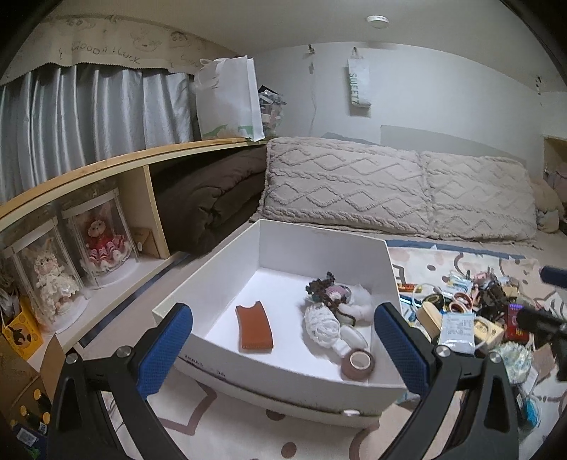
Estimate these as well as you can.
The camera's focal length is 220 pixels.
### How wide is the flat brown leather sleeve seen at [254, 331], for grasping purposes in cm?
4.9

### Can you tell how far the white rectangular cardboard box seen at [320, 241] is from the camera in cm?
42.8

### Say how far the wooden shelf seen at [106, 166] is from the flat brown leather sleeve seen at [254, 331]. Measure in cm.
42.0

